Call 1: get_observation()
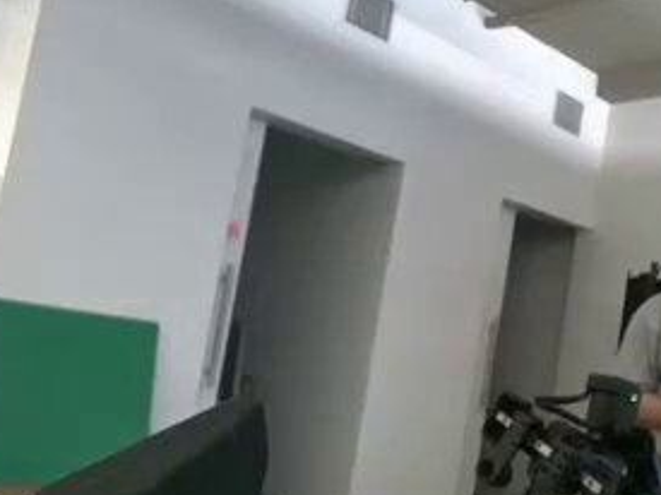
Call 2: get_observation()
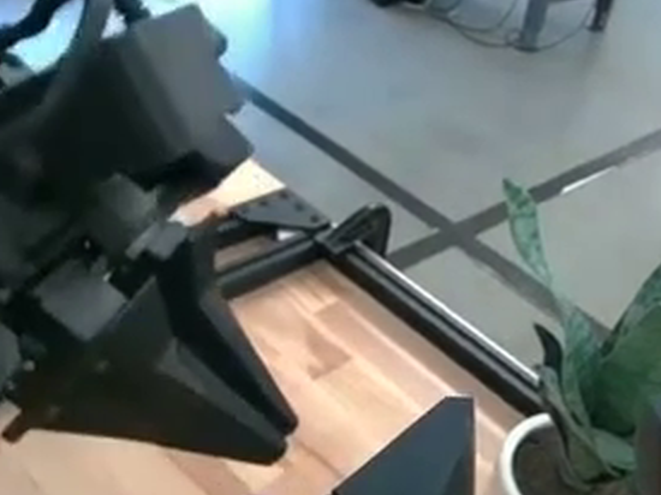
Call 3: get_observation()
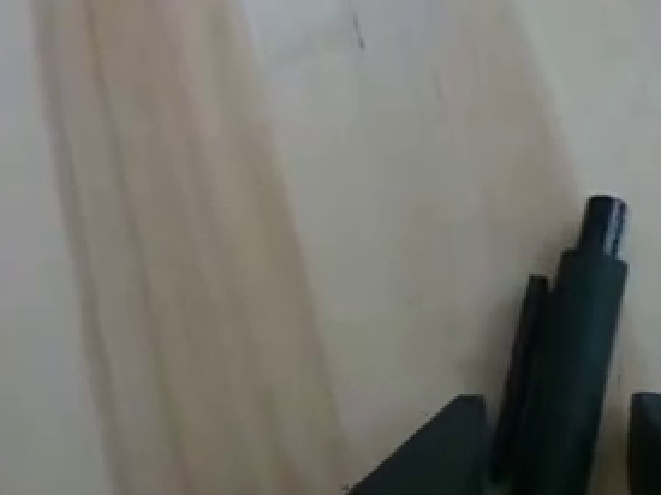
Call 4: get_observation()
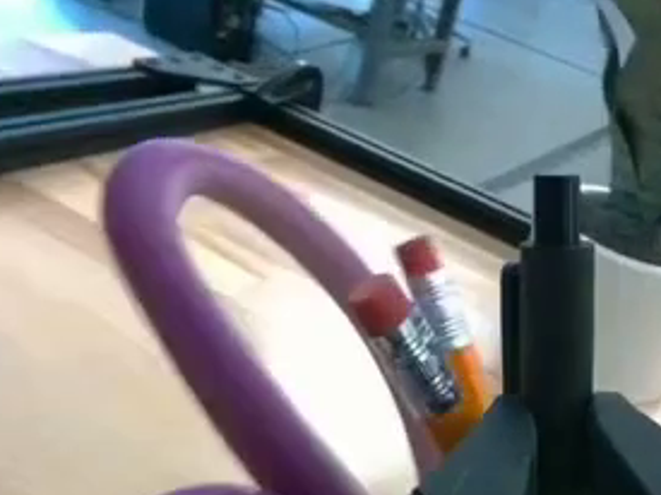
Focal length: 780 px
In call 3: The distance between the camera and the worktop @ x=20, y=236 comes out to 12 cm.
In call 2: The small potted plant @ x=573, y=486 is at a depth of 43 cm.
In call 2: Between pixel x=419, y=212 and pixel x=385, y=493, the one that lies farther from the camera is pixel x=419, y=212.
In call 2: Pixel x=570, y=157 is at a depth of 262 cm.
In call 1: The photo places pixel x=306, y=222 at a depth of 467 cm.
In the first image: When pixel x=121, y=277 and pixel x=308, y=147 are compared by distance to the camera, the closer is pixel x=121, y=277.
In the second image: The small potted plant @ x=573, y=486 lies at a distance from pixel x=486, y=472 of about 8 cm.
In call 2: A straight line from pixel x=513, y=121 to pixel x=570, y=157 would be 27 cm long.
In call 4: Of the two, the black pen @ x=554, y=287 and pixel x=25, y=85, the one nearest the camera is the black pen @ x=554, y=287.
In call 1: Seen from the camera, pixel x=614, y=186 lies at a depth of 459 cm.
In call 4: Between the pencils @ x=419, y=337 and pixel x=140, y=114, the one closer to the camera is the pencils @ x=419, y=337.
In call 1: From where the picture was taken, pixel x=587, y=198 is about 473 cm away.
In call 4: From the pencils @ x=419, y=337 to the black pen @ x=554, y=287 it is 4 cm.
